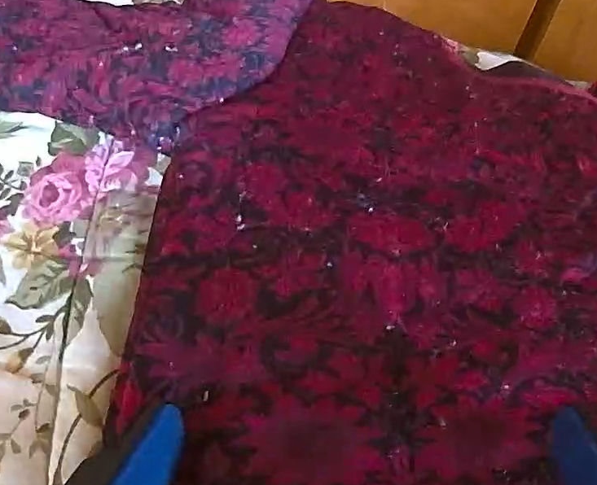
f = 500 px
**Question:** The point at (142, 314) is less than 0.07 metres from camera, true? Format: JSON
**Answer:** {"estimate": false}

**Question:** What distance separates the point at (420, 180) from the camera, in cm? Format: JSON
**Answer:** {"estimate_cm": 18.5}

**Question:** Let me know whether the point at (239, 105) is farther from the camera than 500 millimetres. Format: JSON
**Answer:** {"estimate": false}

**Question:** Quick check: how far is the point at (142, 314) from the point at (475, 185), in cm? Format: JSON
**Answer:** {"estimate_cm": 13.1}

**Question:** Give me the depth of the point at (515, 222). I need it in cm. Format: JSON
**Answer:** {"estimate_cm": 17.5}

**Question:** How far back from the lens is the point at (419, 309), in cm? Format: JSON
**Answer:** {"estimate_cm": 14.5}

